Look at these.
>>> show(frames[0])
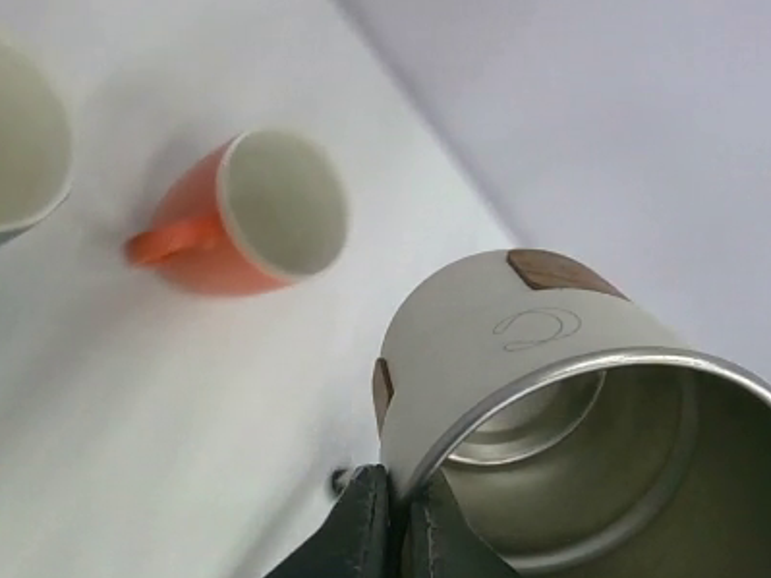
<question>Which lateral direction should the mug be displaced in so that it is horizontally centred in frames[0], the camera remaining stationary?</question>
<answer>Left</answer>
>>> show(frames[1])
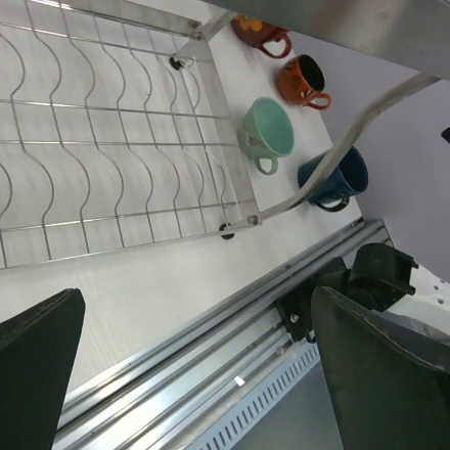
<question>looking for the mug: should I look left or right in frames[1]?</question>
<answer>Right</answer>
